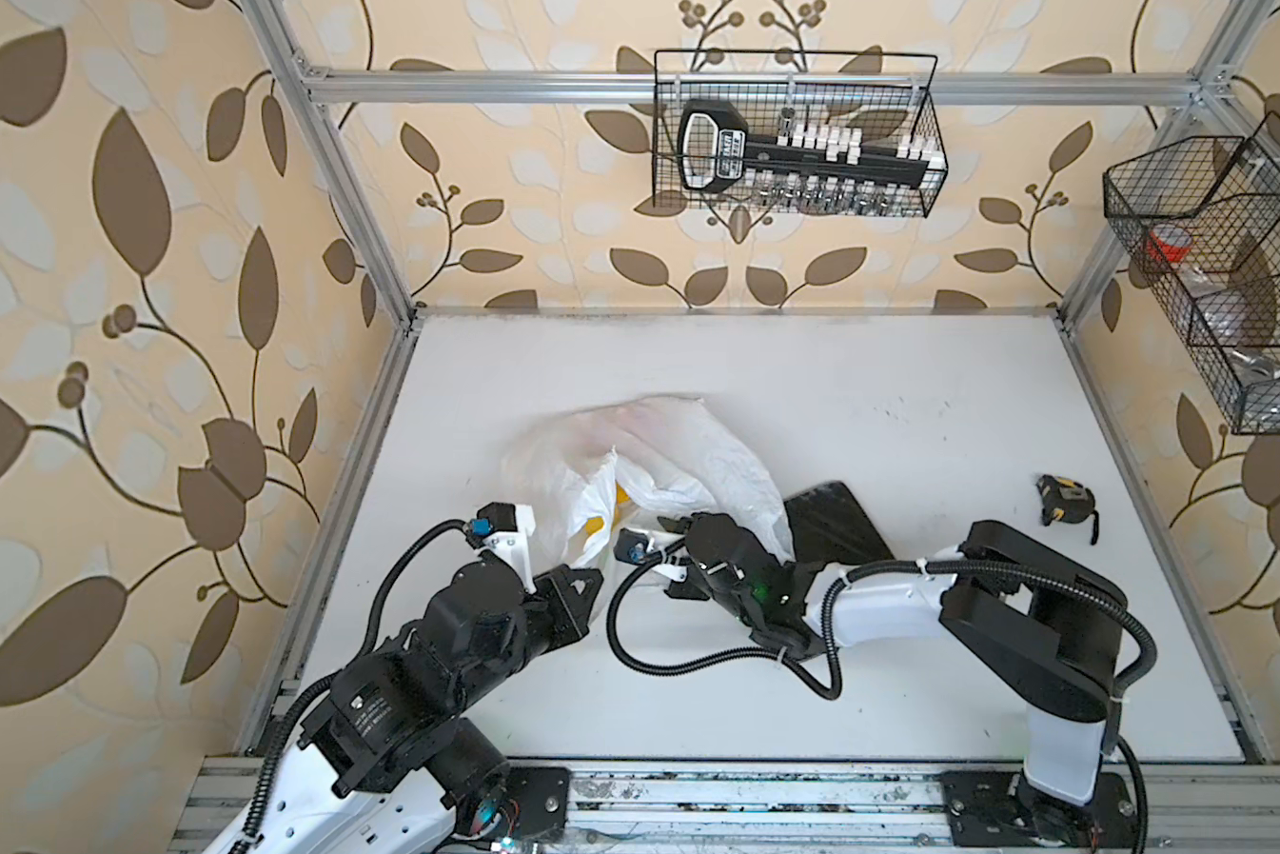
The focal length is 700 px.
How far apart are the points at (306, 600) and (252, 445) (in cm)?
23.5
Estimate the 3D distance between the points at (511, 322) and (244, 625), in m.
0.597
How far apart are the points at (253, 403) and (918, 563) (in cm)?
79.9
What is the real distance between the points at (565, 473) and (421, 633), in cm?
25.3
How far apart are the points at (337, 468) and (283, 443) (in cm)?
16.3
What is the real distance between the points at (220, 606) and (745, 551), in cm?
61.7
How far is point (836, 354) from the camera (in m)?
1.183
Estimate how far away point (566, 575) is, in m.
0.639
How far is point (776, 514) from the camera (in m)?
0.774
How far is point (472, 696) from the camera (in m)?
0.552
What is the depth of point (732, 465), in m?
0.845
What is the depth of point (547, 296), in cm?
125.1
